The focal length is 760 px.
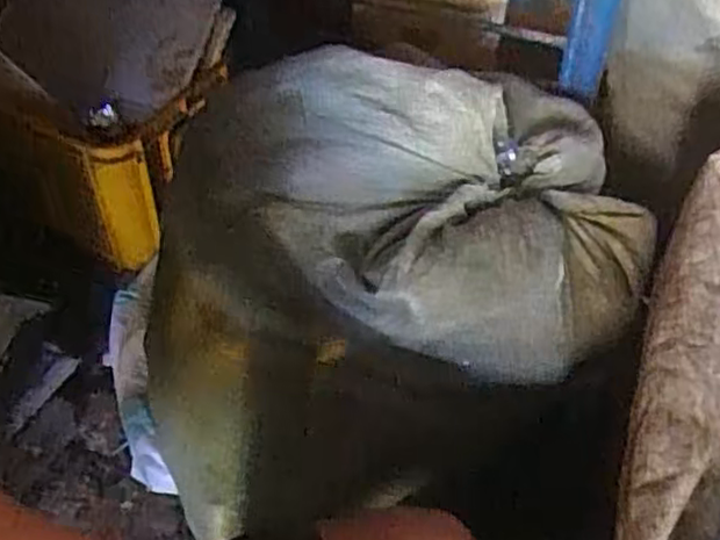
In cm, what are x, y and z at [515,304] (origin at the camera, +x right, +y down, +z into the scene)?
(17.2, 3.9, 83.5)

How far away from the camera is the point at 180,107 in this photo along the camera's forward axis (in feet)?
4.39

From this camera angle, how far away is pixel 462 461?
0.97m

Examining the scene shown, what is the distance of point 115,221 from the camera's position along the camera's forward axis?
130.3 centimetres

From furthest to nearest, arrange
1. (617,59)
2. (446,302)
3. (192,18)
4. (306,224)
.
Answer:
(192,18)
(617,59)
(306,224)
(446,302)

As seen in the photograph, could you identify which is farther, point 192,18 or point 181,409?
point 192,18

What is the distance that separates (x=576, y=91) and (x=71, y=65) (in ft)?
3.02

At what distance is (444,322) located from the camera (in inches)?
30.79

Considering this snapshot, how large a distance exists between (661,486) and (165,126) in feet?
3.37

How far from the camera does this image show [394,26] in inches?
51.82

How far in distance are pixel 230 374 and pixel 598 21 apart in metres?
0.70

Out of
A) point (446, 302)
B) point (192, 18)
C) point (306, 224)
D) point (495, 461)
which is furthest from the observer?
point (192, 18)

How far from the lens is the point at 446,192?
916 millimetres

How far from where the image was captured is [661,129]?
4.017ft

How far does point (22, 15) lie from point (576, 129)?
104.0 cm

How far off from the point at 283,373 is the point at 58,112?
642 mm

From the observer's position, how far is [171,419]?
3.374 ft

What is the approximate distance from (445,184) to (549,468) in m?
0.38

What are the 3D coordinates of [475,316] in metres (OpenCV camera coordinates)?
(0.120, 0.048, 0.784)

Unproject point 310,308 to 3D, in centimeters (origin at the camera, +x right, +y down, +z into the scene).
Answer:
(-5.3, 4.2, 82.4)

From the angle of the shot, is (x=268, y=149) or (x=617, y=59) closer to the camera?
(x=268, y=149)

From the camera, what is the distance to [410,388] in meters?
0.88

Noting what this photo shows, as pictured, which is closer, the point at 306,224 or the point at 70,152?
the point at 306,224
